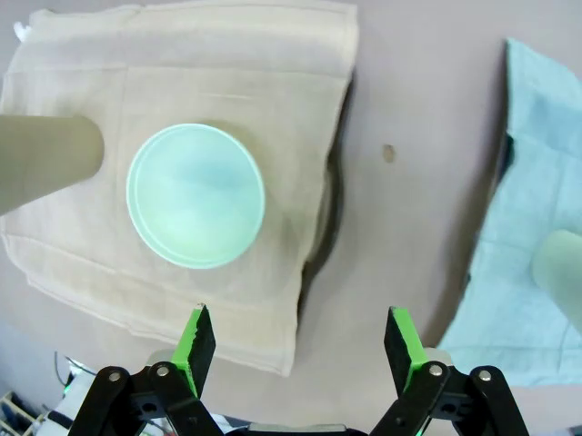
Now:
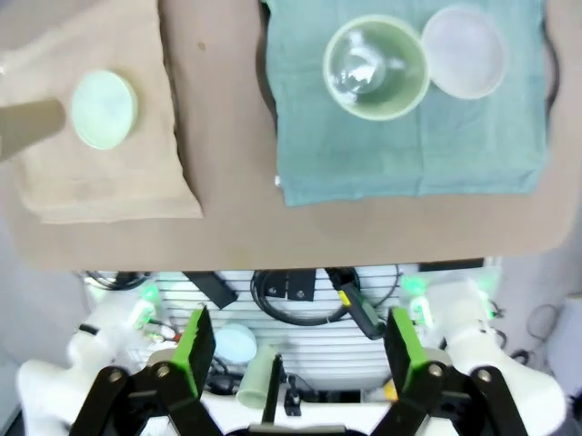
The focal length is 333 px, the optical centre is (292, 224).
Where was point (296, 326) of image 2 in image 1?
out of view
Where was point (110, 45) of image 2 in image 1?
[229, 80]
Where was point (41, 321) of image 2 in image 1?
out of view
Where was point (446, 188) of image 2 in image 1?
[555, 382]
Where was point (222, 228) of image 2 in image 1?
[309, 392]
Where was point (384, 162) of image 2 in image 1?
[529, 361]
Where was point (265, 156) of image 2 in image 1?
hidden
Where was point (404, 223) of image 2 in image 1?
hidden
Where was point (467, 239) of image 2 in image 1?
[543, 420]
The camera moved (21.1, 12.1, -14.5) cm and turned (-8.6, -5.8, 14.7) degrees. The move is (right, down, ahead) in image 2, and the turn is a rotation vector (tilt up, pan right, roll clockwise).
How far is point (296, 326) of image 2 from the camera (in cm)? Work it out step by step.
In image 1: out of view, so can't triangulate
Depth ≈ 78.5 cm
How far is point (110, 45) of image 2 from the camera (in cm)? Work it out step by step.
In image 1: (229, 80)
Lens distortion: too large to triangulate
Depth ≈ 39.4 cm
